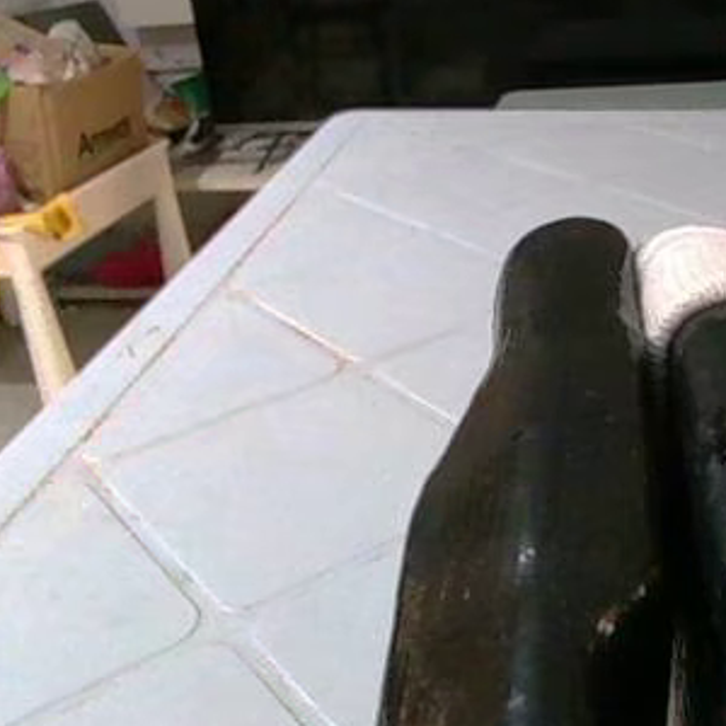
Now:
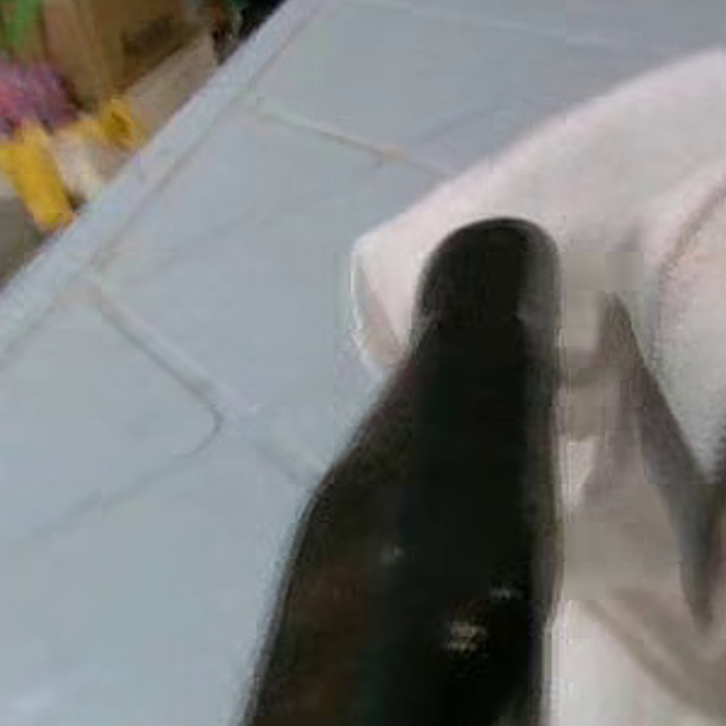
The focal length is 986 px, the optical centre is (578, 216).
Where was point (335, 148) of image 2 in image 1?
[307, 351]
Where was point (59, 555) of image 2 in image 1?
[56, 725]
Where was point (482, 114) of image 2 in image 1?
[438, 338]
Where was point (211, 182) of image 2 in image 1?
[195, 368]
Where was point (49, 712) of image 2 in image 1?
out of view
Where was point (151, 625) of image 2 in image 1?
out of view
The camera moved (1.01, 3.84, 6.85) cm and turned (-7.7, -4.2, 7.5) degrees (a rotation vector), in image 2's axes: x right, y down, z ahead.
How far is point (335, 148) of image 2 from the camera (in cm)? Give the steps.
Same point in image 1: (307, 351)
Lens distortion: small
Corrected for the turn = (307, 351) rotated by (7.7, 4.2, -7.5) degrees = (397, 245)
Shift in y = 245 - 148 = 97 px
Pixels from centre = 245 - 216 = 29 px
Depth = (focal length · move down - pixels from centre · move ahead) / shift = (986 · 3.84 - 29 · 6.85) / 97 = (3786.24 - 198.65) / 97 = 3587.59 / 97 = 37.0 cm
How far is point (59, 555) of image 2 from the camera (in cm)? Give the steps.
Same point in image 1: (56, 725)
Lens distortion: small
Corrected for the turn = (56, 725) rotated by (7.7, 4.2, -7.5) degrees = (228, 607)
Shift in x = 228 - 59 = 169 px
Pixels from centre = 228 - 578 = -350 px
Depth = (focal length · move right - pixels from centre · move ahead) / shift = (986 · 1.01 - (-350) · 6.85) / 169 = (995.86 - (-2397.5)) / 169 = 3393.36 / 169 = 20.1 cm
